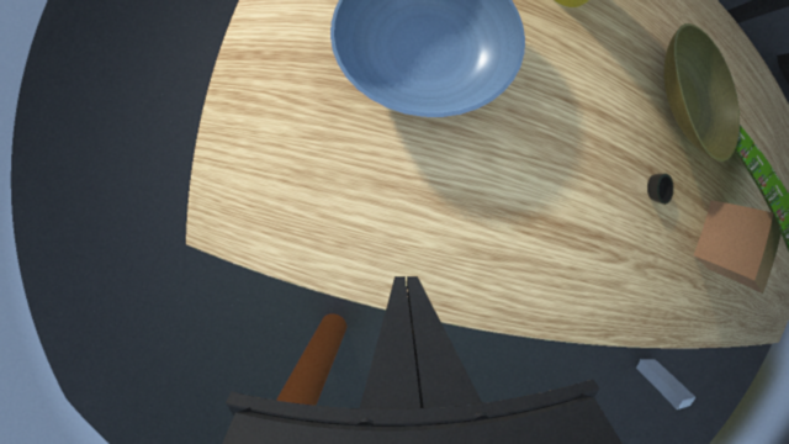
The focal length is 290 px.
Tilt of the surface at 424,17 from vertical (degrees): 88
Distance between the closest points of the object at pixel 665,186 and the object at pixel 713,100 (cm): 4.9
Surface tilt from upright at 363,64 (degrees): 43
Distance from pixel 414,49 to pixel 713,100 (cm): 39.4
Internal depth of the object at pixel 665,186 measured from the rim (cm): 1.3
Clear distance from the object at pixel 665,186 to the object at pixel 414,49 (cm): 19.5
